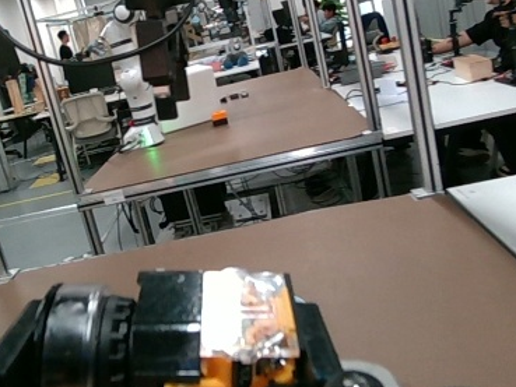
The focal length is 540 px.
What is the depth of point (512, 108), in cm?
207.5
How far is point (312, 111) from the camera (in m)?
2.70
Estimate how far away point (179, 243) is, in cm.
142.5
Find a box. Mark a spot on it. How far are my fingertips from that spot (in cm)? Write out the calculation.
Where the fingertips would meet: pixel (177, 327), depth: about 16.4 cm
Box: pixel (471, 66), depth: about 257.3 cm
Forward = object depth - fingertip depth = 257.3 - 16.4 = 240.9 cm
Right of the fingertips: about 124.6 cm
Down from the fingertips: about -36.9 cm
Straight-line distance = sqrt(forward^2 + right^2 + down^2) = sqrt(240.9^2 + 124.6^2 + (-36.9)^2) = 273.7 cm
